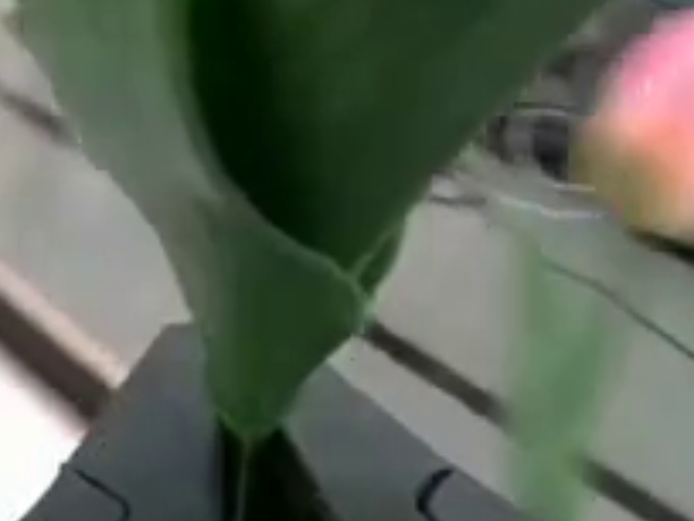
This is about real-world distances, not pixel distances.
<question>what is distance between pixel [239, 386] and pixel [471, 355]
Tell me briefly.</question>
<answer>The distance separating pixel [239, 386] and pixel [471, 355] is roughly 2.18 m.</answer>
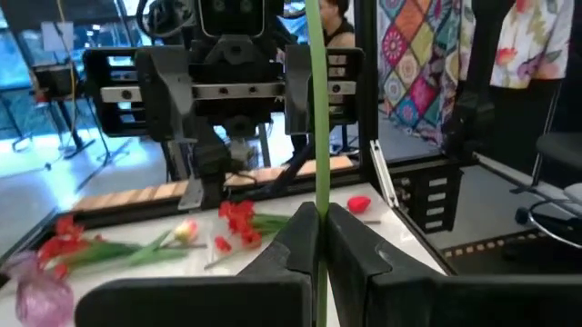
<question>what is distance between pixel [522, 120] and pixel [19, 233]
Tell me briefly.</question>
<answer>The distance separating pixel [522, 120] and pixel [19, 233] is roughly 3.83 m.</answer>
